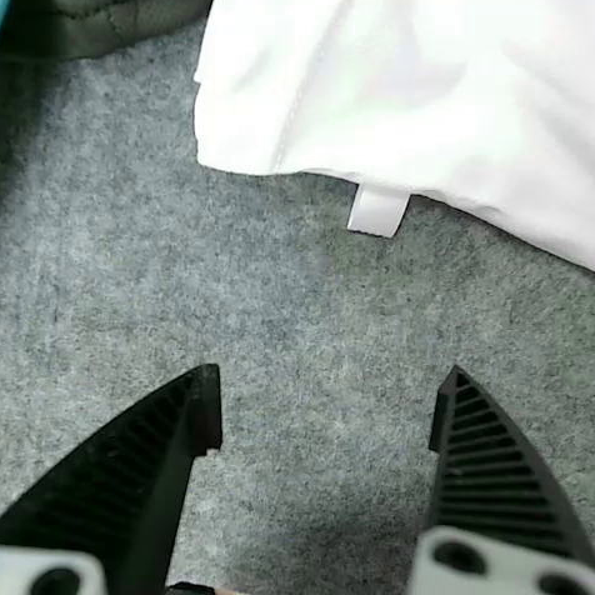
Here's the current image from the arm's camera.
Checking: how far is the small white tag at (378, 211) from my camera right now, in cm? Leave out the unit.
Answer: 17.0
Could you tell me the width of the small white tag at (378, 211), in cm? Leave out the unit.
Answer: 1.5
